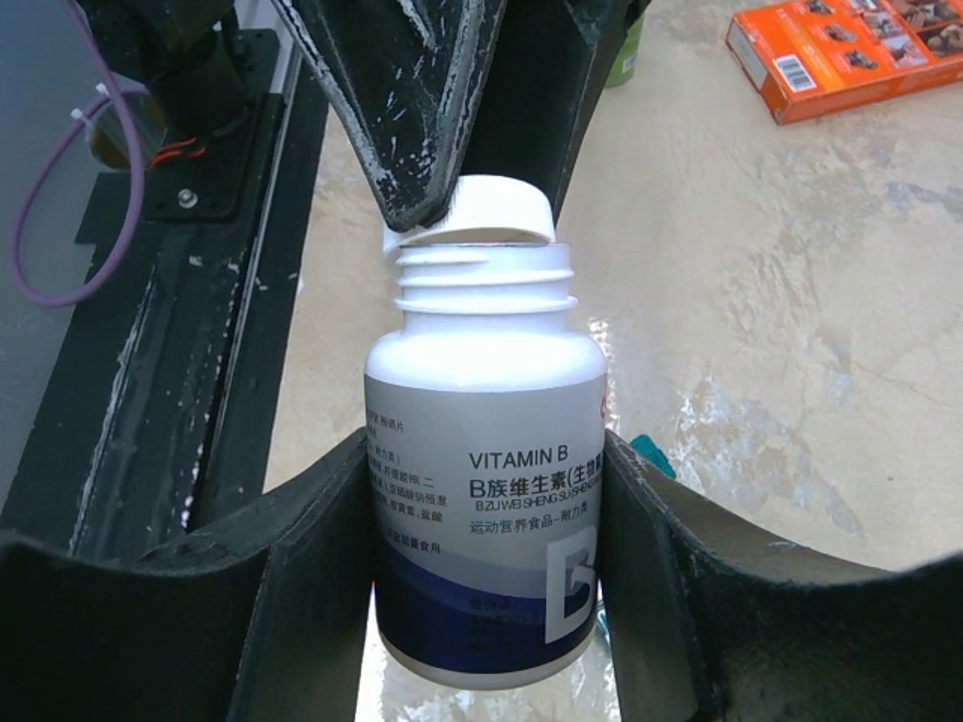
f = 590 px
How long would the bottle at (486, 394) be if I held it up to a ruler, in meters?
It's 0.099 m long.

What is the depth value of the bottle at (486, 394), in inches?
4.0 in from the camera.

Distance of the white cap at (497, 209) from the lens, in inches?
Roughly 4.6 in from the viewpoint.

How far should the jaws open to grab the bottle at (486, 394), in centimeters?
Something like 4.6 cm.

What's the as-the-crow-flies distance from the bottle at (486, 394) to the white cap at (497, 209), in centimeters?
Around 4.0 cm, point to point.

